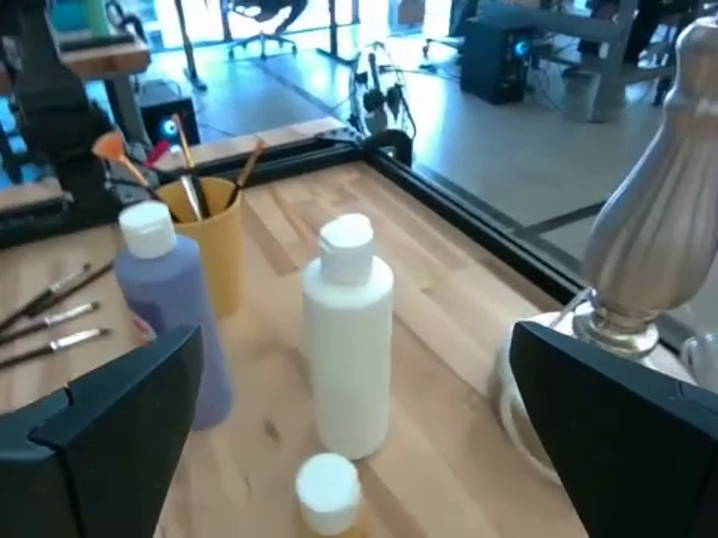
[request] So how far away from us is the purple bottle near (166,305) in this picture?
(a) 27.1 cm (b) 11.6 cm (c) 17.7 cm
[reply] a
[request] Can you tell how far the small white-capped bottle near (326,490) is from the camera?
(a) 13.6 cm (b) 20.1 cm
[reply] b
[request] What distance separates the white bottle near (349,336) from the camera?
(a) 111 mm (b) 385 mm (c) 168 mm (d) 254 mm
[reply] d
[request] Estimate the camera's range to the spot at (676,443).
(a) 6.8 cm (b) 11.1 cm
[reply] a
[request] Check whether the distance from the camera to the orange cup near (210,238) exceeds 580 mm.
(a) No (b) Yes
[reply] a
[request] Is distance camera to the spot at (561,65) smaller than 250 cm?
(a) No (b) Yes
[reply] a
